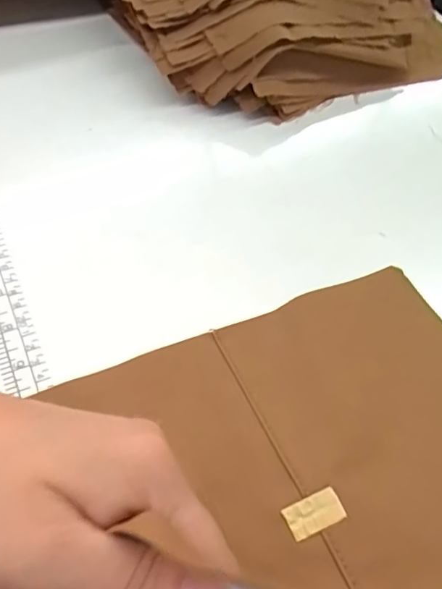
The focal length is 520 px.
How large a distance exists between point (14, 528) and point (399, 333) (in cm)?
23.7

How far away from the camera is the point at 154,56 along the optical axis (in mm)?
401

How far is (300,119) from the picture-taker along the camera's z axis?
42.4 centimetres

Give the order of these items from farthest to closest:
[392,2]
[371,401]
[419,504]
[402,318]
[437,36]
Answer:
1. [437,36]
2. [392,2]
3. [402,318]
4. [371,401]
5. [419,504]

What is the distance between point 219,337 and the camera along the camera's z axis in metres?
0.29

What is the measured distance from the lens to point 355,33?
427mm

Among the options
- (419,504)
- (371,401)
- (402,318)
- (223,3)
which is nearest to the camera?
(419,504)

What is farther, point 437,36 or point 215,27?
point 437,36

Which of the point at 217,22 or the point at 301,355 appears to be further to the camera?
the point at 217,22

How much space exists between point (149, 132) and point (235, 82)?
0.08 metres

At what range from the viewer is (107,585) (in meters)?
0.15

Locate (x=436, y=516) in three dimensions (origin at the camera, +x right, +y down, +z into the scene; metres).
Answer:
(0.100, 0.103, 0.252)

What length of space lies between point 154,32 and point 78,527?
1.222 feet

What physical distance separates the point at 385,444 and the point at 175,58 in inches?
12.31

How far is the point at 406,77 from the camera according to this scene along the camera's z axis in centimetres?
46.7

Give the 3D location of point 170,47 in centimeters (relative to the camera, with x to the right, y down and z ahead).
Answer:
(-4.0, -19.3, 39.8)

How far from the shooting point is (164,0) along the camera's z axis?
1.295 feet

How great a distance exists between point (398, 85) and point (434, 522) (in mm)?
365

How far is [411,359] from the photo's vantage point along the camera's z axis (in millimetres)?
303

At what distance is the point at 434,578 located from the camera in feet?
0.78

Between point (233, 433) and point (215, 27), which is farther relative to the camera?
point (215, 27)

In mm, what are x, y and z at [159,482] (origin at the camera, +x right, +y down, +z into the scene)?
(-20, 60, 165)

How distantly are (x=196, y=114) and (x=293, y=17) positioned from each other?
10.4cm
